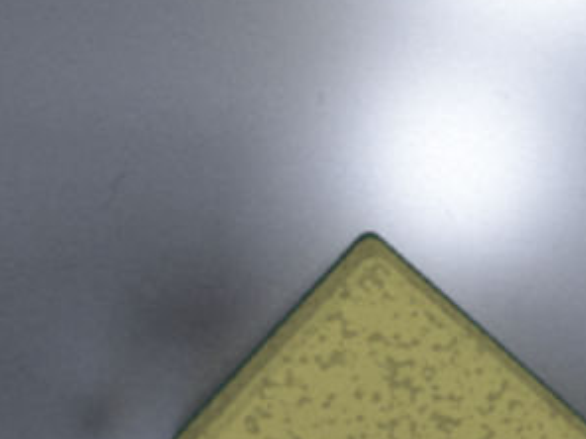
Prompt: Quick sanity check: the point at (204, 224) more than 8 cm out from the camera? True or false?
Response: true

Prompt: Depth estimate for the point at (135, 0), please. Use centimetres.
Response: 16.5 cm

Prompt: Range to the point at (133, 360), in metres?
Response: 0.178 m

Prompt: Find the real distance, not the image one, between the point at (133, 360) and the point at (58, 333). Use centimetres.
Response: 1.5 cm

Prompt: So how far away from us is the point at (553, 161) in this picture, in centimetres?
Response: 16.7 cm

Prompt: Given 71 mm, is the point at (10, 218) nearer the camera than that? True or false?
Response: false

